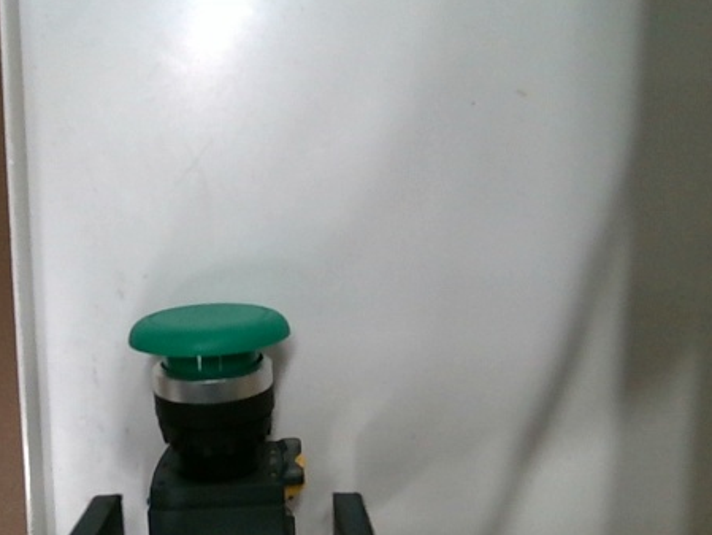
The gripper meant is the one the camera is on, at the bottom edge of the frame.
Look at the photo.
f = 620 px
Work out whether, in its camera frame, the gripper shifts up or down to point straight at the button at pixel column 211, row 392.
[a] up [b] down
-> a
